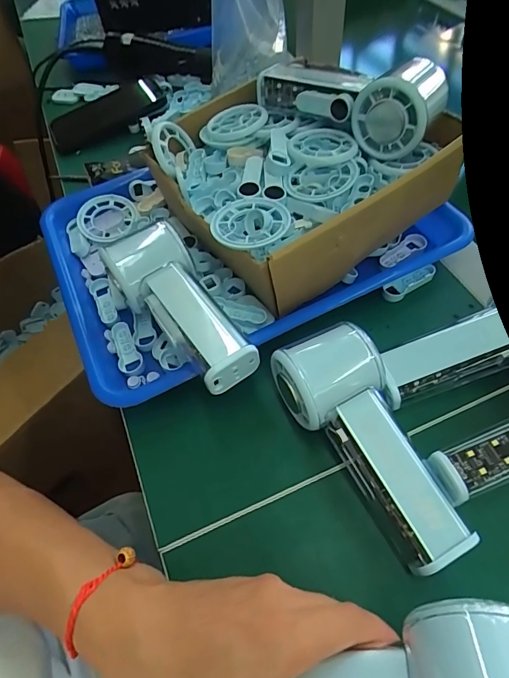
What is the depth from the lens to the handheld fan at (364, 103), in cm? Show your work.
Edge pixels: (257, 102), (448, 95)
Actual size across the line of sight: about 15.6 cm
Size in the image = sqrt((448 - 257)^2 + (102 - 95)^2) = 191 px
Focal length: about 410 px
Distance = focal length * actual size / size in the image = 410 * 15.6 / 191 = 33.5 cm
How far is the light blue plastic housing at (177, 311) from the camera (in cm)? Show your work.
Edge pixels: (130, 235), (233, 387)
Actual size across the line of sight: about 13.6 cm
Size in the image = sqrt((233 - 130)^2 + (387 - 235)^2) = 184 px
Distance = focal length * actual size / size in the image = 410 * 13.6 / 184 = 30.3 cm
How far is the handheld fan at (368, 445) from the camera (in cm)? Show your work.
Edge pixels: (310, 337), (437, 572)
Actual size across the line of sight: about 16.6 cm
Size in the image = sqrt((437 - 310)^2 + (572 - 337)^2) = 267 px
Distance = focal length * actual size / size in the image = 410 * 16.6 / 267 = 25.5 cm
